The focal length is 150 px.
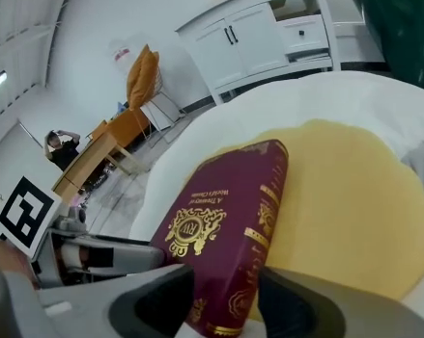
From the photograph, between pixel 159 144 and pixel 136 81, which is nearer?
pixel 136 81

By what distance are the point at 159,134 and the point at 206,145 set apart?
1709mm

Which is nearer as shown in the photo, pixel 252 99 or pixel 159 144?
pixel 252 99

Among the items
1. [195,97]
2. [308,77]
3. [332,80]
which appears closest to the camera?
[332,80]

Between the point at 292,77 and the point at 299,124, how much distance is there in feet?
3.924

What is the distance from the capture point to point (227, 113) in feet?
1.580

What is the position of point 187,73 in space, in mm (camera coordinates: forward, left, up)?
(1610, 302, 1114)

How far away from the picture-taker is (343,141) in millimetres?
184

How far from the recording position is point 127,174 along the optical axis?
1400mm

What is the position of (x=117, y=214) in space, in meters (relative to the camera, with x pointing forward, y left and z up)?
(0.942, 0.697, -0.308)

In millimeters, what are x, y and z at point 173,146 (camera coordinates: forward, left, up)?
(512, 134, 79)

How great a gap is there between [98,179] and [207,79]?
7.054 feet

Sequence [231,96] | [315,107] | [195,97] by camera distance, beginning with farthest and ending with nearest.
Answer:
[195,97], [231,96], [315,107]

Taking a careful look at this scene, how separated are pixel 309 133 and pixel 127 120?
89.63 inches

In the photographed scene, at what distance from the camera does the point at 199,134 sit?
1.552 ft

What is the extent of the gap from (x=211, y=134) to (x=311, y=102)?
28.5 centimetres

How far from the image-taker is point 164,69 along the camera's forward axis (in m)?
1.649

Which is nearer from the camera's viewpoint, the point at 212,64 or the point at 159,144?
the point at 212,64

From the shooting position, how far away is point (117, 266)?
10.4 centimetres

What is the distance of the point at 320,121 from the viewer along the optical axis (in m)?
0.241

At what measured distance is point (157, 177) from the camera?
0.447 metres

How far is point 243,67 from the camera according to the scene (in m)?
0.970

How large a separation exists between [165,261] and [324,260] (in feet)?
0.561
